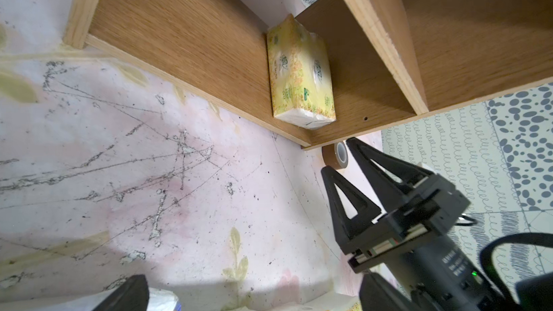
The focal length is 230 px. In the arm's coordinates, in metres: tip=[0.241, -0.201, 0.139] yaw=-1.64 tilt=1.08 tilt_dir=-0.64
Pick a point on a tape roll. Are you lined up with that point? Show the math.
Tape roll: at (333, 152)
Going straight down, the gripper lands at: (141, 271)
Gap right in the picture ≈ 0.295 m
Gap up in the picture ≈ 0.172 m
Picture right, in the arm's axes = (cos(yaw), sin(yaw)) = (cos(-1.64), sin(-1.64)) = (-0.069, -0.998)
Picture up, in the arm's axes = (-sin(yaw), cos(yaw)) = (0.998, -0.069)
Move = gap right × picture right + gap up × picture up = 0.295 × (-0.069, -0.998) + 0.172 × (0.998, -0.069) = (0.151, -0.306) m
Target = tip + move = (0.241, -0.201) + (0.151, -0.306) = (0.392, -0.507) m
Length of the move = √(0.151² + (-0.306)²) = 0.341 m
Lined up (within 0.02 m)? 0.341 ≥ 0.02, so no
